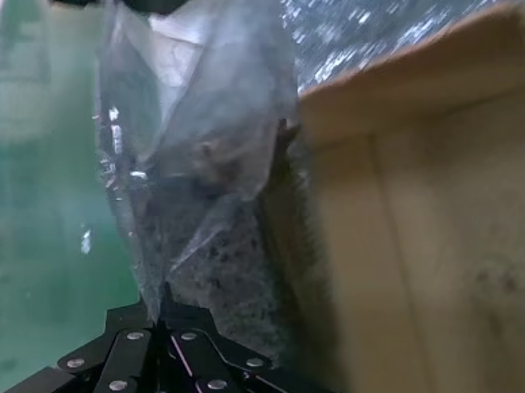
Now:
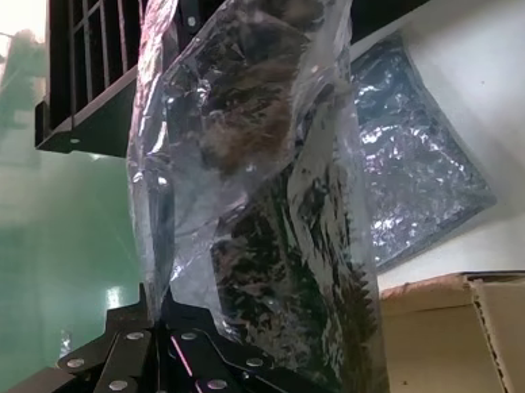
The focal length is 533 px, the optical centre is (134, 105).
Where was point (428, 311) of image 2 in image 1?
[457, 110]
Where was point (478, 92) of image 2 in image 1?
out of view
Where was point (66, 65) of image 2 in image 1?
out of view
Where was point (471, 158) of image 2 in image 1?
out of view
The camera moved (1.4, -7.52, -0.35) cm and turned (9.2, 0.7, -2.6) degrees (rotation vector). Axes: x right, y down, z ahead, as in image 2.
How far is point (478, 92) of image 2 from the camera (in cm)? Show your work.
Same point in image 1: out of view, so can't triangulate
Depth by eye ≈ 38.1 cm
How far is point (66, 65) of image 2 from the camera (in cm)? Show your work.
Same point in image 1: out of view, so can't triangulate
Depth by eye ≈ 68.4 cm
